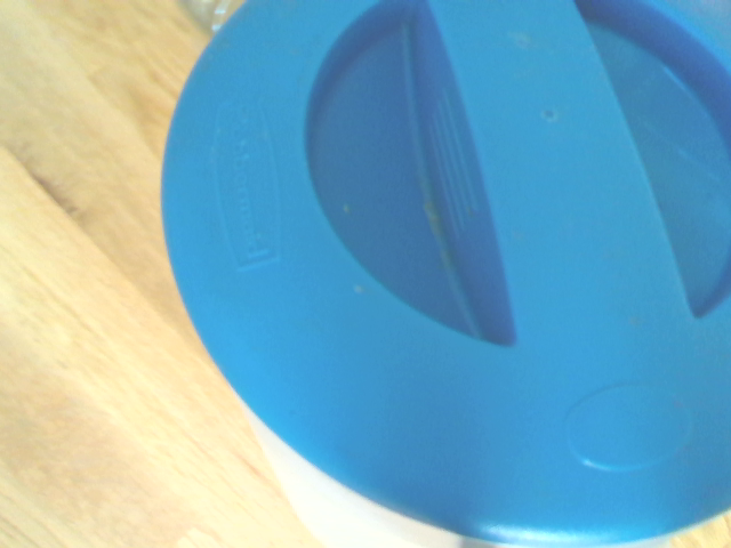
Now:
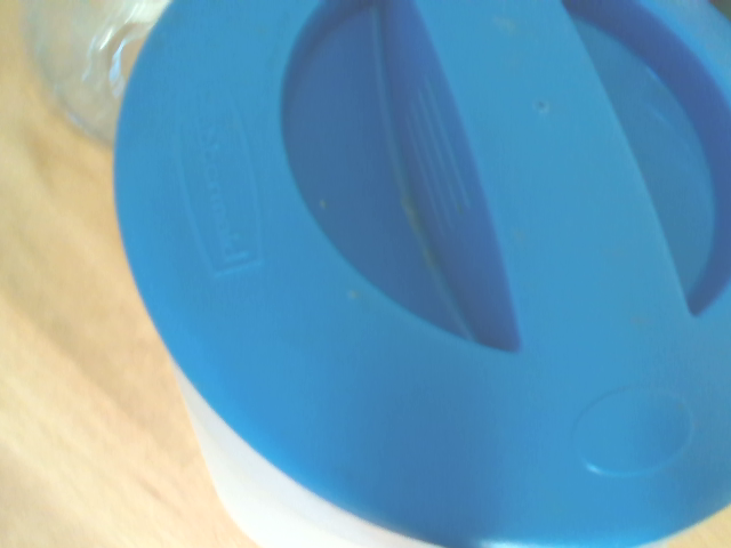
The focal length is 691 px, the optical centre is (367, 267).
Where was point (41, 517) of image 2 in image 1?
[137, 492]
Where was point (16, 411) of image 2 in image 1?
[115, 378]
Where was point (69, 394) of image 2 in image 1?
[169, 362]
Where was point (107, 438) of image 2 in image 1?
[207, 410]
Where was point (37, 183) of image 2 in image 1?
[142, 138]
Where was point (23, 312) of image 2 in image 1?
[125, 274]
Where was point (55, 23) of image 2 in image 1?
out of view
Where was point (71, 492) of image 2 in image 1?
[168, 466]
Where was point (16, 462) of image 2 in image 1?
[113, 433]
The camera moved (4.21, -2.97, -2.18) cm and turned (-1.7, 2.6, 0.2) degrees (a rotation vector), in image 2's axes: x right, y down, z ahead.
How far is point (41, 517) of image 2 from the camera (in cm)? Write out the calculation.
Match in image 1: (137, 492)
Lens distortion: small
Corrected for the turn = (137, 492) rotated by (1.7, -2.6, -0.2) degrees = (105, 474)
Parallax in x = 105 - 41 = 64 px
Pixels from centre = 105 - 367 = -262 px
Depth = (focal length · move right - pixels from centre · move ahead) / parallax = (691 · 4.21 - (-262) · (-2.18)) / 64 = (2909.11 - 571.16) / 64 = 2337.95 / 64 = 36.5 cm
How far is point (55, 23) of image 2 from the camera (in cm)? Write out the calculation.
Match in image 1: out of view, so can't triangulate
Estimated depth ≈ 34.5 cm
